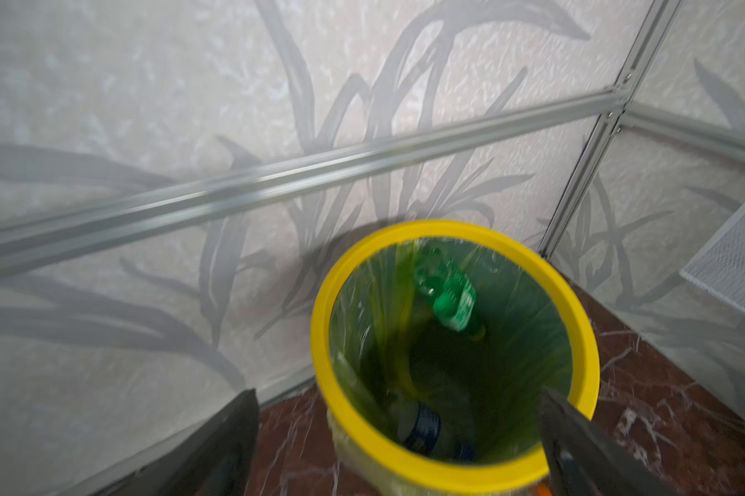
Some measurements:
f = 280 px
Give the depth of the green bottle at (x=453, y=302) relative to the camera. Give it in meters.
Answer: 0.376 m
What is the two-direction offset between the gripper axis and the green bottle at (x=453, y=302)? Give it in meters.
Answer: Right 0.079 m, then down 0.142 m
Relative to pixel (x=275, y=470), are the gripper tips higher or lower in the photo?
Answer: Higher
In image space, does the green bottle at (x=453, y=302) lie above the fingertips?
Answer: Yes
